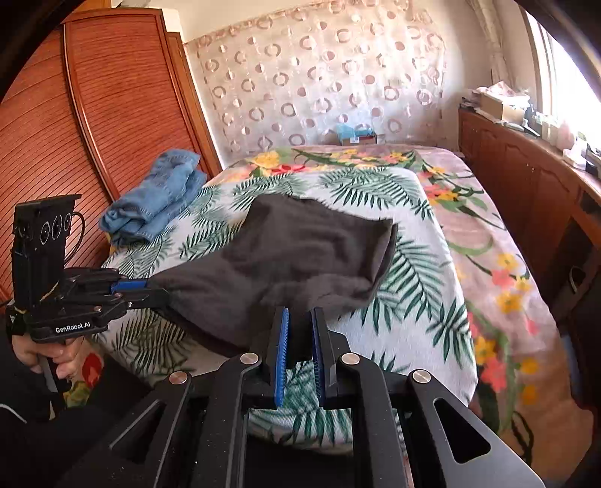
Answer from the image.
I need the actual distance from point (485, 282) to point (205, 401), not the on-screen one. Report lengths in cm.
64.9 centimetres.

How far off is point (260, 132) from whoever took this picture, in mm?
1970 millimetres.

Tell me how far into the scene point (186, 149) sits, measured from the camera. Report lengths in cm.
116.1 centimetres.

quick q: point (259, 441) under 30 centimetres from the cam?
Yes.

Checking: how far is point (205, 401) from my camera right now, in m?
0.063 metres.

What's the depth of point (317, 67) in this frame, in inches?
57.2 inches.

